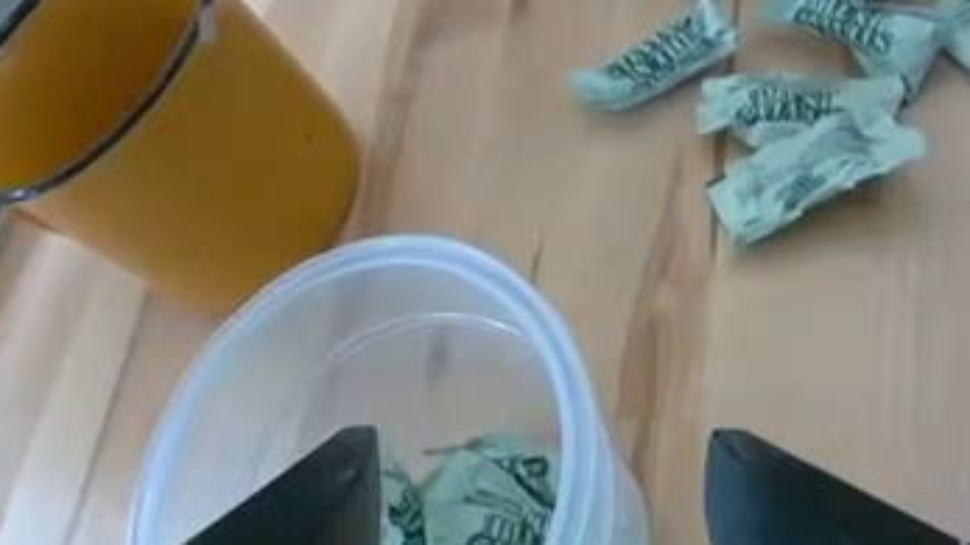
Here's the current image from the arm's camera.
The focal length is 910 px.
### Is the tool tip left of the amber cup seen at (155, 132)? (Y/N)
N

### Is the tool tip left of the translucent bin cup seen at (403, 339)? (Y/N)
N

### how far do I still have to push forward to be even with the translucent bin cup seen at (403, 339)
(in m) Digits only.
0.102

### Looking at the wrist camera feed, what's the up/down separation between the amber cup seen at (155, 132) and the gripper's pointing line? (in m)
0.015 up

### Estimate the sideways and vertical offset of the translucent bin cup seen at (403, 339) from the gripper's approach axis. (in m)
0.025 left; 0.024 down

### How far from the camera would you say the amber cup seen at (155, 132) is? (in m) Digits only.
0.260

